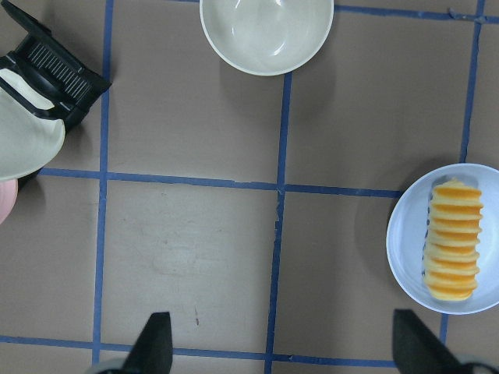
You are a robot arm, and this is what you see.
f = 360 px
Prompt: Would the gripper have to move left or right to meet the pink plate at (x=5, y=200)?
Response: left

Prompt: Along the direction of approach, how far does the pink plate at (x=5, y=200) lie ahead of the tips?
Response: 29.8 centimeters

